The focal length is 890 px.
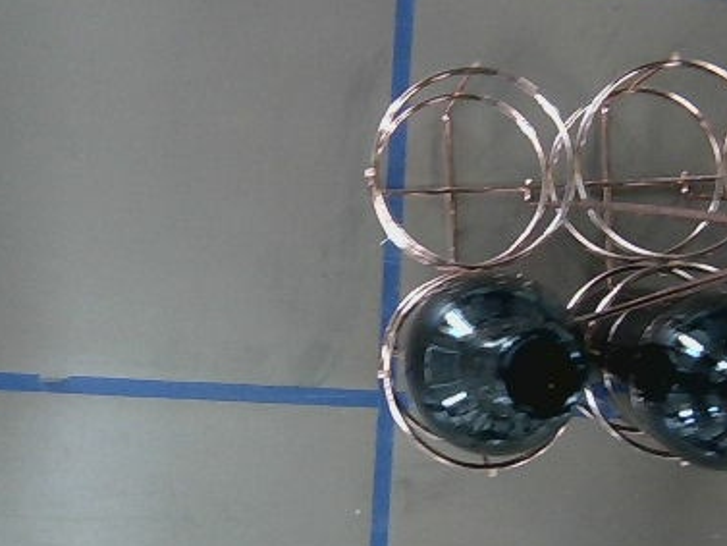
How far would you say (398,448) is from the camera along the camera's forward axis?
49.6cm

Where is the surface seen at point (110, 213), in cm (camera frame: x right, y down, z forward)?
(-13.6, -3.2, 49.7)

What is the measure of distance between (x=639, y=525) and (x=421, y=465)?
0.130 metres

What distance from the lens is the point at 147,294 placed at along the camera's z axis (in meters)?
0.498

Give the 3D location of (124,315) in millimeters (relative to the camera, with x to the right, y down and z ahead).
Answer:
(-130, 24, 498)

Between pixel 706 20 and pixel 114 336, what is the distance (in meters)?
0.370

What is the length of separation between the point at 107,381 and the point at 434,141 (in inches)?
8.77

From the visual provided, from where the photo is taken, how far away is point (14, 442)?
0.501 meters

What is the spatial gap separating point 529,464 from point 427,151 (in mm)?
184

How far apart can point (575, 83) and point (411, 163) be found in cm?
10.0

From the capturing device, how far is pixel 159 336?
49.8 centimetres

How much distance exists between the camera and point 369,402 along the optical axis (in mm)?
496

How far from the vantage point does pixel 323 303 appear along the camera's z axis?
0.496 meters

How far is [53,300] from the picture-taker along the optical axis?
1.638 ft

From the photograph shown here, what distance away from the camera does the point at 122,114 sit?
0.496 m

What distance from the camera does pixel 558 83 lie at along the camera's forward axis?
1.607ft

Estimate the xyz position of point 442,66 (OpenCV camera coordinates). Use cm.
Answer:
(4.3, -11.3, 49.2)

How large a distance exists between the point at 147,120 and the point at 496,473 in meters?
0.273
